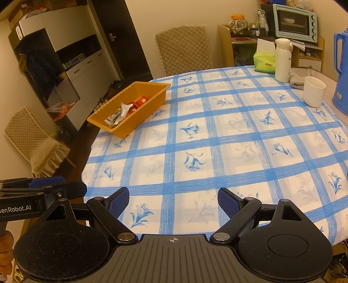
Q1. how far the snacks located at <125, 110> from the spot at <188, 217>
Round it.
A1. around 45 centimeters

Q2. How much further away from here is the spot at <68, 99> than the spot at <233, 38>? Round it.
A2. around 104 centimeters

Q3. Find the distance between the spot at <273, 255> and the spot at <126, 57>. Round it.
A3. around 355 centimeters

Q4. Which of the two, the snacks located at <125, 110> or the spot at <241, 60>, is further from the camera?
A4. the spot at <241, 60>

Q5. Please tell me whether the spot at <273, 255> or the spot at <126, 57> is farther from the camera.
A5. the spot at <126, 57>

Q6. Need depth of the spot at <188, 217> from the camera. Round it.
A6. around 29 centimeters

